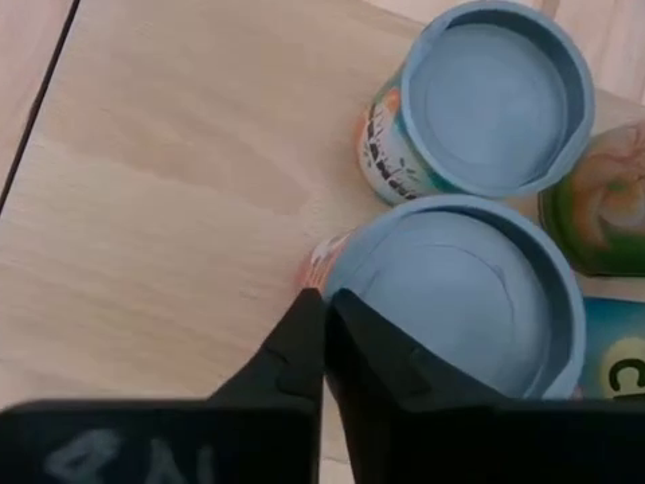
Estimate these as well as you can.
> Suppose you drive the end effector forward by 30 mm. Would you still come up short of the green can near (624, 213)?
Yes.
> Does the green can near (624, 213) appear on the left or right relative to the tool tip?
That's right.
